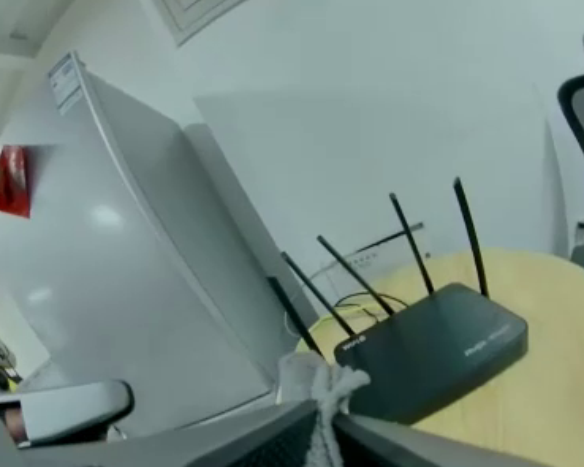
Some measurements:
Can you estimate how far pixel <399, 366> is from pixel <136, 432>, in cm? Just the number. 74.2
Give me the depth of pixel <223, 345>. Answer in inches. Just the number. 17.2
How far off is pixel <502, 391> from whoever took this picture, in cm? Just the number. 17.4
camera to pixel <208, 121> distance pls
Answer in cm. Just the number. 67.7
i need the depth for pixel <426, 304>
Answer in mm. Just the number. 343
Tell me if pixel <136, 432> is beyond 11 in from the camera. Yes.
